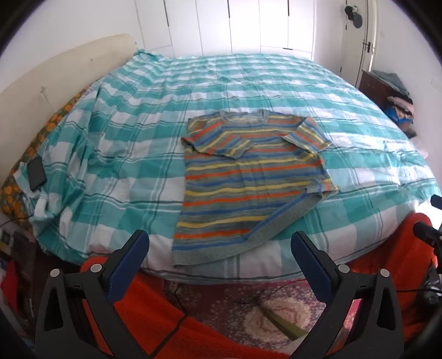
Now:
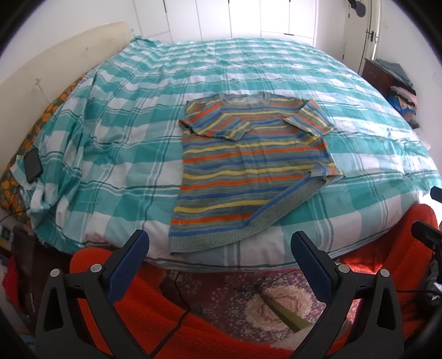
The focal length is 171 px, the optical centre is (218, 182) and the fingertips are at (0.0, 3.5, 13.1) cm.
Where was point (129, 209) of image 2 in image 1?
[133, 223]
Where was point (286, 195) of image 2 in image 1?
[283, 211]
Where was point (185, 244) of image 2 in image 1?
[188, 257]
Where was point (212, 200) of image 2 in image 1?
[213, 216]
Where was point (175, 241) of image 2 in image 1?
[178, 255]
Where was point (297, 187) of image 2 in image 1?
[294, 203]
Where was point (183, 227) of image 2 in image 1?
[185, 242]
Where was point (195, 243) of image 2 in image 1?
[197, 256]
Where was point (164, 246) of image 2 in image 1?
[167, 259]
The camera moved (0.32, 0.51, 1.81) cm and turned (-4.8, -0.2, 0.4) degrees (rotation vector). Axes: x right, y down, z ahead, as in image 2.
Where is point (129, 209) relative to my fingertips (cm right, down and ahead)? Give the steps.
Match in image 1: (133, 223)
Lens distortion: too large to triangulate
Estimated depth: about 31.5 cm
Right of the camera: about -18.2 cm
Down from the camera: about 5.5 cm
Offset = (right, down, depth) - fingertips = (-18.2, 5.5, 31.5) - (0.0, 3.5, 13.1) = (-18.2, 2.0, 18.4) cm
Between the fingers? no
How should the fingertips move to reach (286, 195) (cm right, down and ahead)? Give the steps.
Match in image 1: (283, 211)
Lens distortion: small
With the camera's turn undone = (283, 211) rotated by (4.8, 0.2, -0.4) degrees = (283, 196)
Parallax in x = 283 - 286 = -3 px, too small to triangulate
Estimated depth: about 29.1 cm
Right of the camera: about 12.3 cm
Down from the camera: about 2.3 cm
Offset = (right, down, depth) - fingertips = (12.3, 2.3, 29.1) - (0.0, 3.5, 13.1) = (12.3, -1.2, 16.0) cm
Between the fingers? no
